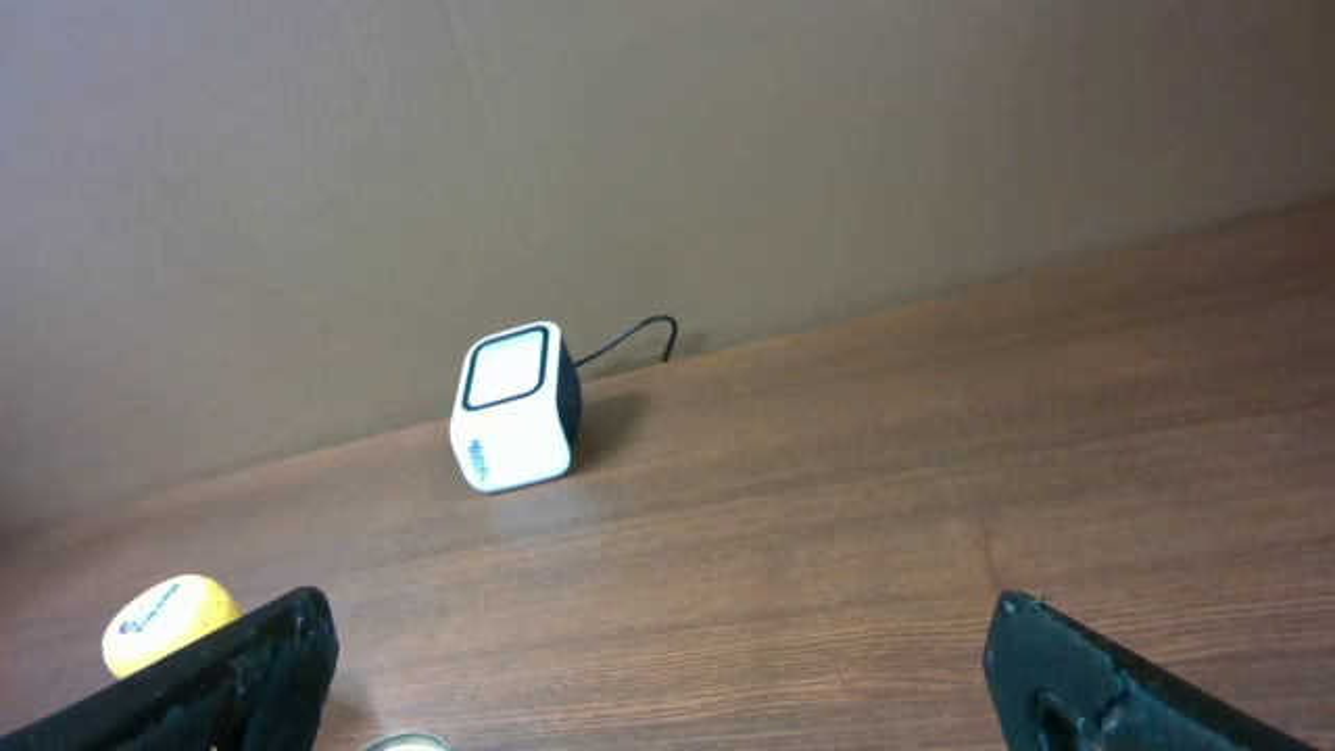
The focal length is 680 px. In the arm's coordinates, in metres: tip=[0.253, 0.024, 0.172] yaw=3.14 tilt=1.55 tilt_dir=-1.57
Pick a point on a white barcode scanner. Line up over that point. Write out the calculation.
White barcode scanner: at (522, 397)
Going straight down, the gripper lands: below the image
Gap right in the image: about -0.151 m
Gap up in the image: about 0.383 m
Image right, in the arm's axes = (cos(yaw), sin(yaw)) = (cos(3.14), sin(3.14)) = (-1.000, 0.002)
Image up, in the arm's axes = (-sin(yaw), cos(yaw)) = (-0.002, -1.000)
Move = gap right * image right + gap up * image up = -0.151 * (-1.000, 0.002) + 0.383 * (-0.002, -1.000) = (0.150, -0.383) m
New position = tip + move = (0.253, 0.024) + (0.150, -0.383) = (0.403, -0.359) m
Length of the move = sqrt(0.150^2 + (-0.383)^2) = 0.411 m
Lined up before moving (within 0.02 m)? 0.411 >= 0.02, so no
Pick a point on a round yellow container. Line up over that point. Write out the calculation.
Round yellow container: at (182, 608)
Going straight down, the gripper lands: below the image
Gap right in the image: about -0.284 m
Gap up in the image: about 0.182 m
Image right, in the arm's axes = (cos(yaw), sin(yaw)) = (cos(3.14), sin(3.14)) = (-1.000, 0.002)
Image up, in the arm's axes = (-sin(yaw), cos(yaw)) = (-0.002, -1.000)
Move = gap right * image right + gap up * image up = -0.284 * (-1.000, 0.002) + 0.182 * (-0.002, -1.000) = (0.284, -0.183) m
New position = tip + move = (0.253, 0.024) + (0.284, -0.183) = (0.537, -0.159) m
Length of the move = sqrt(0.284^2 + (-0.183)^2) = 0.338 m
Lined up before moving (within 0.02 m)? 0.338 >= 0.02, so no
